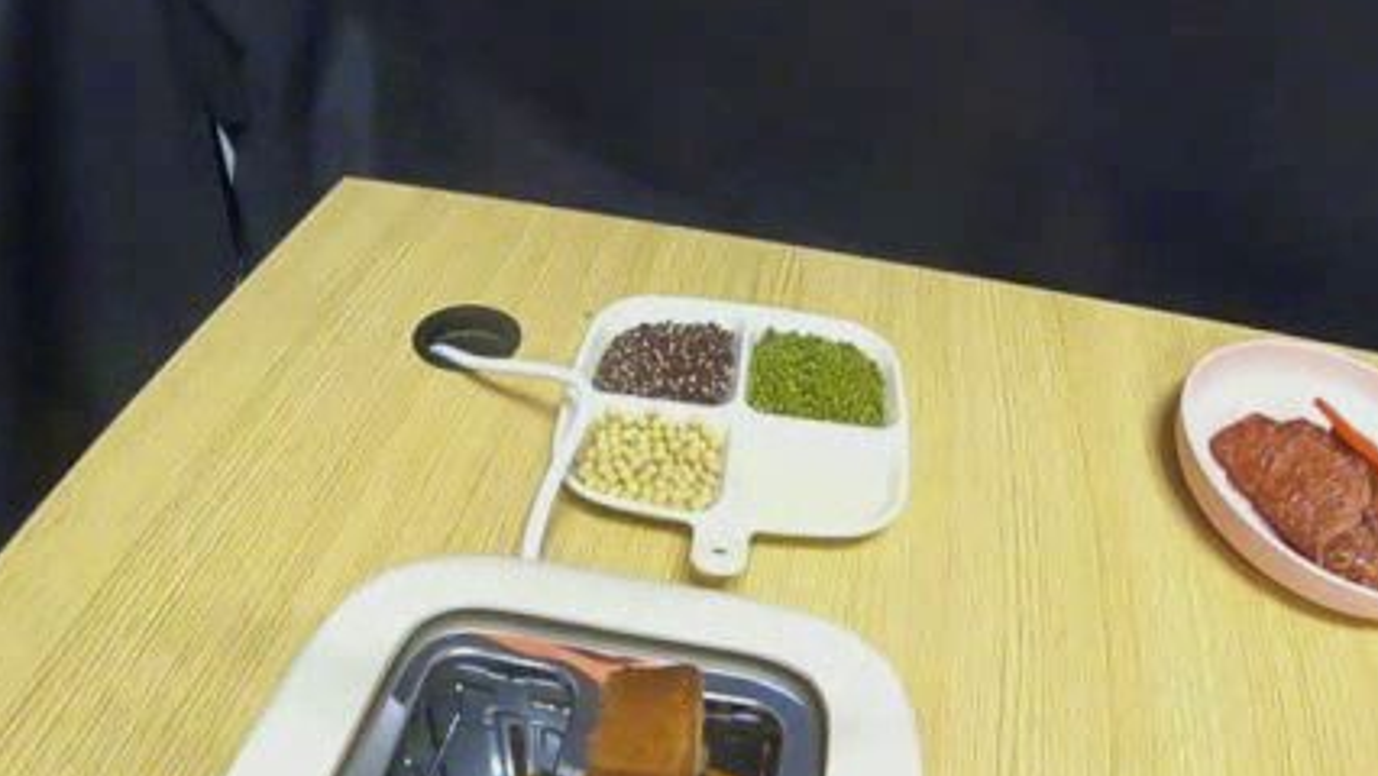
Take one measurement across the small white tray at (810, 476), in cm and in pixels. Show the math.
True span ≈ 15.5 cm
Edges: (564, 421), (911, 462)
Span in the image = √((911 - 564)² + (462 - 421)²) = 349 px
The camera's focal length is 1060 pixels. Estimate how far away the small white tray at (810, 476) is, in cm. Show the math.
Distance = focal length × true span / span in the image = 1060 × 15.5 / 349 = 47.1 cm
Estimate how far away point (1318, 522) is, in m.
0.418
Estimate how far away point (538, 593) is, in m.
0.208
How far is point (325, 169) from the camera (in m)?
0.908
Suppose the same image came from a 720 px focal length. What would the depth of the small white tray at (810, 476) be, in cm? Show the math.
Distance = focal length × true span / span in the image = 720 × 15.5 / 349 = 32.0 cm
